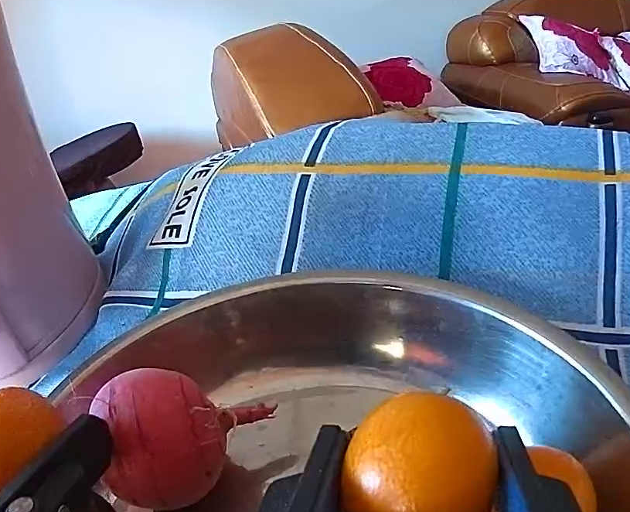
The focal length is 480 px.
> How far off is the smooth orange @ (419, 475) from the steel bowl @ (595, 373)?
Around 79 millimeters.
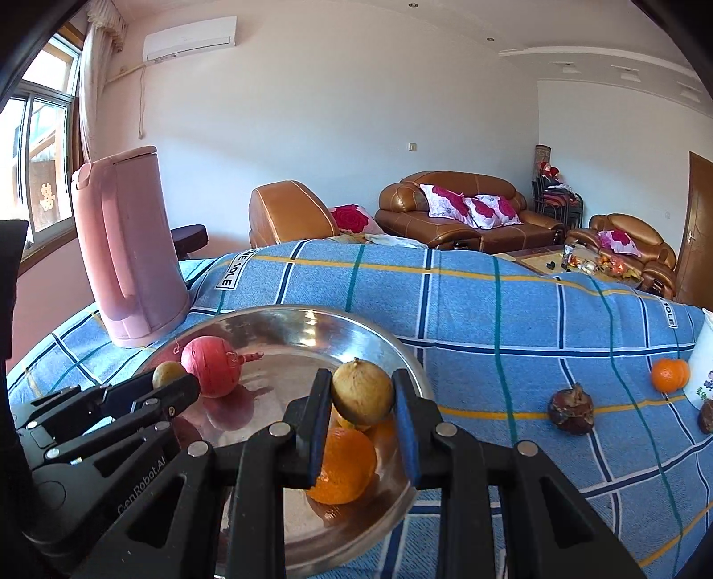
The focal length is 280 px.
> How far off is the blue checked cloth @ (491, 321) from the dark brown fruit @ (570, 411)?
Around 127 millimeters.
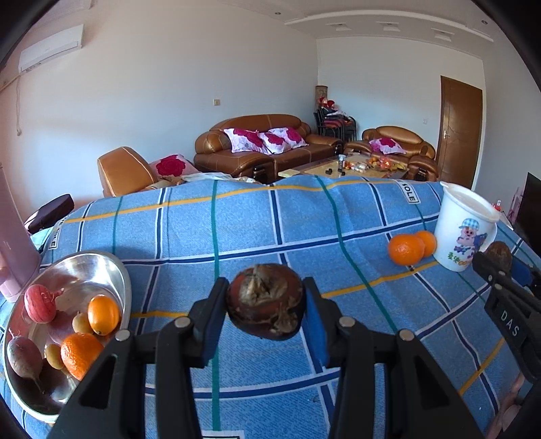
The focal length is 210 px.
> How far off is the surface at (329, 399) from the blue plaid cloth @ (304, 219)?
Around 205 millimeters.
